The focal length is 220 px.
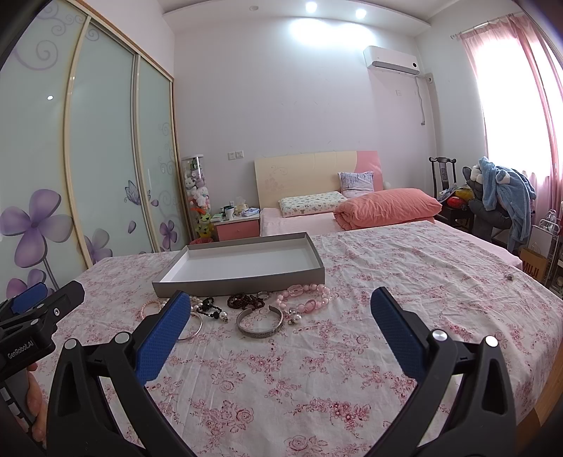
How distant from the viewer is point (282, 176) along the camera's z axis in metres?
2.355

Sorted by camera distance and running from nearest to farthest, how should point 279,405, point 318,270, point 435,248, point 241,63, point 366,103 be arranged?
1. point 279,405
2. point 318,270
3. point 435,248
4. point 241,63
5. point 366,103

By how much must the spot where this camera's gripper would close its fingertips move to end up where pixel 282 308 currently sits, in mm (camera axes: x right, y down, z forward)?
(1, 84, 183)

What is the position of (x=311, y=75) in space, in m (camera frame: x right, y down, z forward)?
(0.370, -1.831, 2.122)

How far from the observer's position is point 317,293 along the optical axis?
0.352 metres

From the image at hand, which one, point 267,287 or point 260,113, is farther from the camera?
point 260,113

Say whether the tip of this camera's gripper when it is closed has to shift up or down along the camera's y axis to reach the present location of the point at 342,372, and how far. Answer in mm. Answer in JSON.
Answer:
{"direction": "down", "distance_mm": 119}

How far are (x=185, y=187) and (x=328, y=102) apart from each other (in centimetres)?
192.6

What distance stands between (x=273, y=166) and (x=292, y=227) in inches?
36.65

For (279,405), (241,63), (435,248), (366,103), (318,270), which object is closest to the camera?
(279,405)

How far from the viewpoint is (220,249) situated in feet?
1.831

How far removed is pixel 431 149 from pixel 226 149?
282.9 centimetres

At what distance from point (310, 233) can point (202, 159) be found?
1.531 meters

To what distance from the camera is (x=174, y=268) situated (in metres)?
0.462

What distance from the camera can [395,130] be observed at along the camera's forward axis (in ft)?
7.744

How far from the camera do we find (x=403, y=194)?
1.339 metres

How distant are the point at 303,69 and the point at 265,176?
4.681 ft

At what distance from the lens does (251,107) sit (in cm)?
218.9

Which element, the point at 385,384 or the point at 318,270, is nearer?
the point at 385,384

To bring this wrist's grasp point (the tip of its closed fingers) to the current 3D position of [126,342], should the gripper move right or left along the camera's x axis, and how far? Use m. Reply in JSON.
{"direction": "left", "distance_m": 0.058}

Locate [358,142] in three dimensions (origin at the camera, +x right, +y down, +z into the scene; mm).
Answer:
(944, -1043, 2381)

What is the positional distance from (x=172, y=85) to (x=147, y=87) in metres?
0.665

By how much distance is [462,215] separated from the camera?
1.708m

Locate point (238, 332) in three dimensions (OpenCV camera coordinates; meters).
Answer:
(-0.059, 0.145, 0.276)

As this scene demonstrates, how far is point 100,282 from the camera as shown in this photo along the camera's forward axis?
1.397 feet

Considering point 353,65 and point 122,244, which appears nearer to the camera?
point 122,244

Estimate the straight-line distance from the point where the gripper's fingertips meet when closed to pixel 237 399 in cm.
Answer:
15.2
